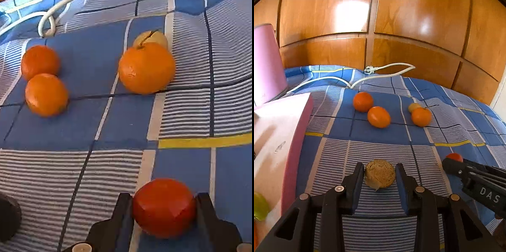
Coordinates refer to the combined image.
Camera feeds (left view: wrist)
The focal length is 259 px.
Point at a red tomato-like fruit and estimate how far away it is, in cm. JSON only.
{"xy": [165, 213], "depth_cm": 10.6}
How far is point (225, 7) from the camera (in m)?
0.23
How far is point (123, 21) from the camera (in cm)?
25.3
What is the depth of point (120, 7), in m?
0.28
